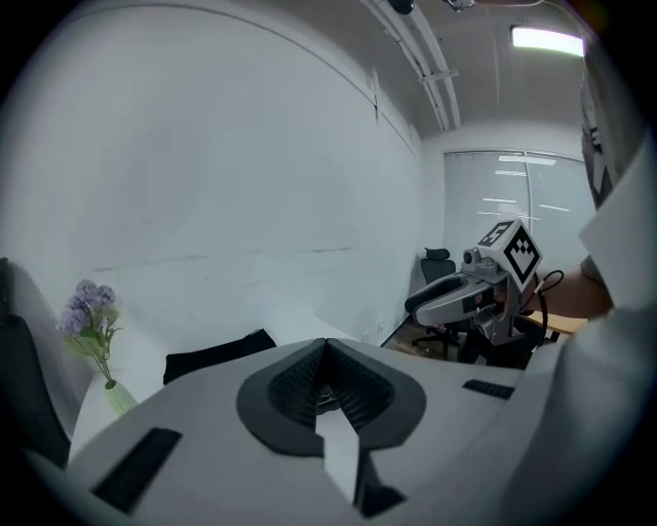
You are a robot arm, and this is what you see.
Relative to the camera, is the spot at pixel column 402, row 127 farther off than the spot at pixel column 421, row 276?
no

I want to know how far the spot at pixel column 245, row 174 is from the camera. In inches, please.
16.1 inches

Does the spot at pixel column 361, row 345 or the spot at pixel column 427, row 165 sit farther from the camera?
the spot at pixel column 427, row 165

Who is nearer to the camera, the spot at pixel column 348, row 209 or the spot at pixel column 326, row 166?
the spot at pixel column 326, row 166

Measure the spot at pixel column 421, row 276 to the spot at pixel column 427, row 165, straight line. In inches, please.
60.4 inches

